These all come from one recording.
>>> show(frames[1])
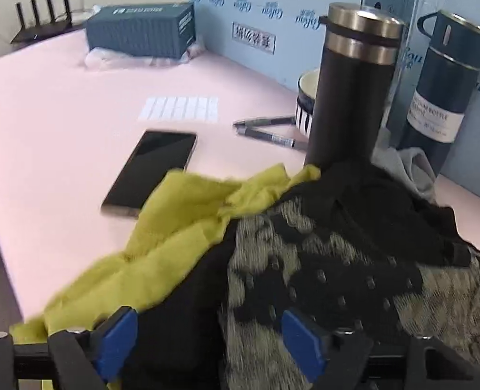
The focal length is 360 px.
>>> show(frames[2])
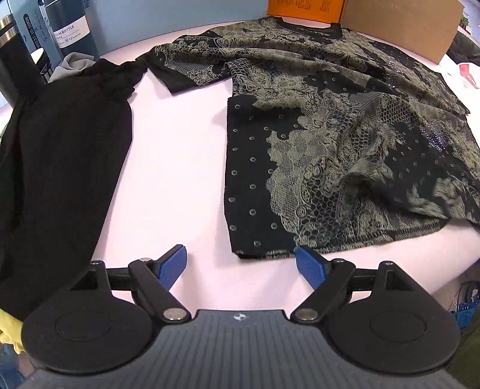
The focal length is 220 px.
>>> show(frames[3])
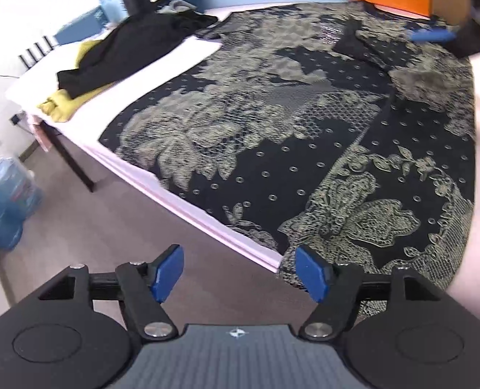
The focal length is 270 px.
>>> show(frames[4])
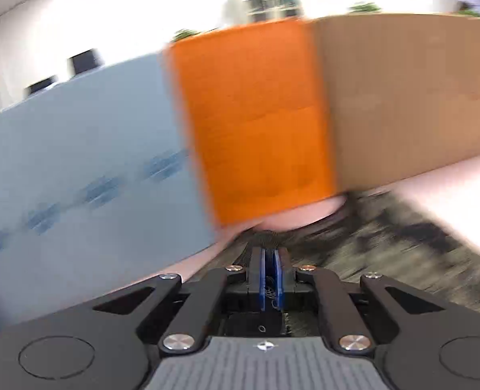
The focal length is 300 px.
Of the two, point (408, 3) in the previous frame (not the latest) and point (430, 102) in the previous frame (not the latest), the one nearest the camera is point (430, 102) in the previous frame (not the latest).
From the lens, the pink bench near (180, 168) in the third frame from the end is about 22 cm away.
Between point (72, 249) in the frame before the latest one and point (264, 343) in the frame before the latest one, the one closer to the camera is point (264, 343) in the frame before the latest one.
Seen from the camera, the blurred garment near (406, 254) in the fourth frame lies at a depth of 31 cm.
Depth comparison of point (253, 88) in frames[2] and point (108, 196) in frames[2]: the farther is point (253, 88) in frames[2].
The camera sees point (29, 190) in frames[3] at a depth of 133 cm.
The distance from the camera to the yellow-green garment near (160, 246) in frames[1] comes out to 27 cm.
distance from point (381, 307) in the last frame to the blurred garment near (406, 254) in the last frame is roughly 28 cm
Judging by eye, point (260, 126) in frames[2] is 23 cm from the camera.
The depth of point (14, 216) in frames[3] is 126 cm.
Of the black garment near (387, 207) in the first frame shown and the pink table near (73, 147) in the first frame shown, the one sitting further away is the pink table.
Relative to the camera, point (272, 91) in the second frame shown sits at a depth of 25 cm.
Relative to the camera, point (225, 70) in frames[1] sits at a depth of 68 cm.
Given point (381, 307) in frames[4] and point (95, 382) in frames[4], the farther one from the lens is point (381, 307) in frames[4].
